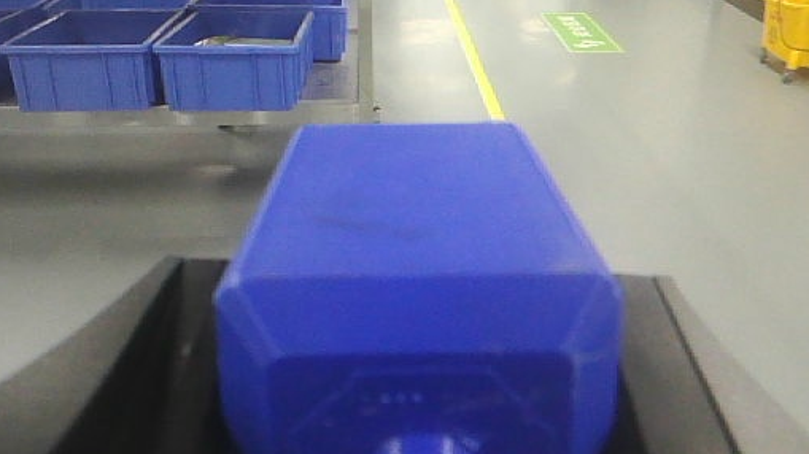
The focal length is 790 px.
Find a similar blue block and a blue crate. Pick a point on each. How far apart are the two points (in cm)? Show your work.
Similar blue block: pixel (420, 307), depth ≈ 7.9 cm
Blue crate: pixel (88, 59), depth ≈ 189.1 cm
Difference across the image ≈ 76.4 cm
Depth difference = 189.1 - 7.9 = 181.2 cm
Straight-line distance = sqrt(difference across the image^2 + depth difference^2) = sqrt(76.4^2 + 181.2^2) = 196.6 cm
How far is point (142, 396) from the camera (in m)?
0.085
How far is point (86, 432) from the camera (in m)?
0.074
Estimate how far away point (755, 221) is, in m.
2.212
